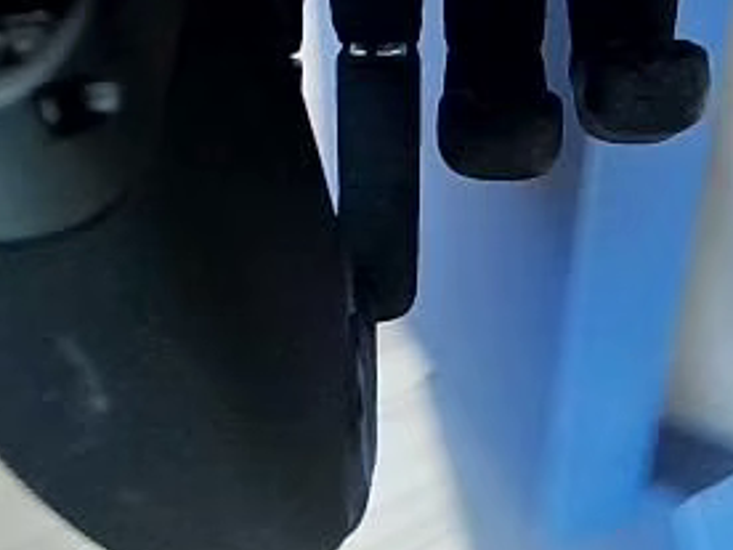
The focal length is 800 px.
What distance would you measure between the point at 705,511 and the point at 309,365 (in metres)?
0.178

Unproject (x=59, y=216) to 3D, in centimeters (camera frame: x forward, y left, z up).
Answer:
(5.4, 1.9, 0.4)

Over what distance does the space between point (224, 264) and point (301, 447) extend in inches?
1.19

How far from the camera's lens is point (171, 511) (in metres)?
0.087

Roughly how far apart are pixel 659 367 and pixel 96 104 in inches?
7.45

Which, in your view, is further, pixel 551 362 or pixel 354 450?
pixel 551 362

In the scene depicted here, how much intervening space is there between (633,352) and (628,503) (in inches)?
2.03

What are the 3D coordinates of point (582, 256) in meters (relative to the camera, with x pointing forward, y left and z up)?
(0.189, -0.051, 0.004)

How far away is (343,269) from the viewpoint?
95 mm

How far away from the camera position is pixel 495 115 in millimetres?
124

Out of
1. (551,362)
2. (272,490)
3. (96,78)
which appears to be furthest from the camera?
(551,362)

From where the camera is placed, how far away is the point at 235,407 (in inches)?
2.98

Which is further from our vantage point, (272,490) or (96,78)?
(272,490)

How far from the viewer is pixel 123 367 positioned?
6.6 cm

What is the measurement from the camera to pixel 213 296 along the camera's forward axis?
0.066 metres

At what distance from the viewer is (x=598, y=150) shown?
0.177 m

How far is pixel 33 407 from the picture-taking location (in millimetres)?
70

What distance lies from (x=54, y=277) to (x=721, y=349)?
22.8 cm

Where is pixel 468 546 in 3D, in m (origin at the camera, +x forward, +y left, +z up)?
(0.414, -0.051, -0.130)

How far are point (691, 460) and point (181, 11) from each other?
22.0 centimetres

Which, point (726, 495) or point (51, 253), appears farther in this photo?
point (726, 495)

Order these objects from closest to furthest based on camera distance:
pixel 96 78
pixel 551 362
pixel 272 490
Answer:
pixel 96 78
pixel 272 490
pixel 551 362

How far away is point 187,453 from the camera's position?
7.8 cm
